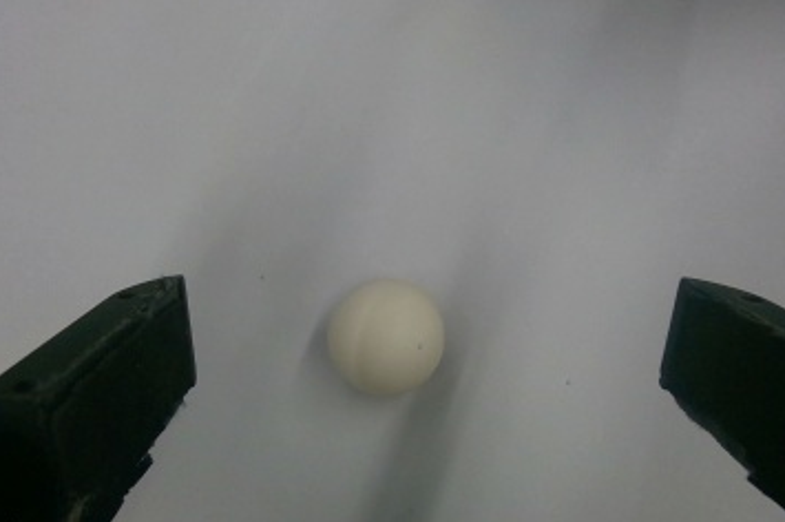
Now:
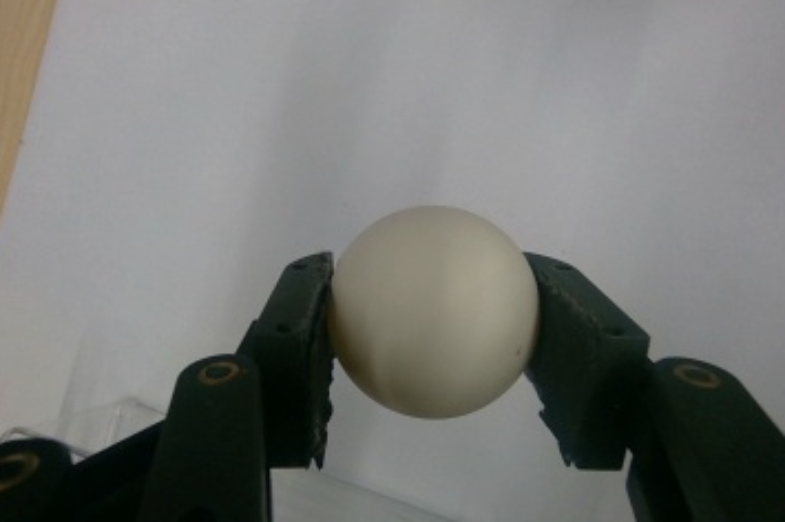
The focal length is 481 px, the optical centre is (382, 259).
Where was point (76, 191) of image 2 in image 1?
out of view
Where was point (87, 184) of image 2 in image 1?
out of view
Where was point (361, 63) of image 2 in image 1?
[317, 104]
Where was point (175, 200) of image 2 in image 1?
[22, 240]
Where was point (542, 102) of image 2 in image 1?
[544, 181]
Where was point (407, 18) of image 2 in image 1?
[383, 63]
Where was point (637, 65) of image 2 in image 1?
[663, 153]
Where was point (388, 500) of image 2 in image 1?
out of view
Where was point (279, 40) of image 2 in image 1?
[218, 65]
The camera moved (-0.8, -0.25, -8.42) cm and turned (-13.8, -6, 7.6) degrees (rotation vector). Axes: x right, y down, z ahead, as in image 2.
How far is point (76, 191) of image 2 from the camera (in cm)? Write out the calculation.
Match in image 1: out of view, so can't triangulate
Depth by eye: about 32.0 cm
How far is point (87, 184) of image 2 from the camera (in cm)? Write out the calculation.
Match in image 1: out of view, so can't triangulate
Depth by eye: about 31.8 cm
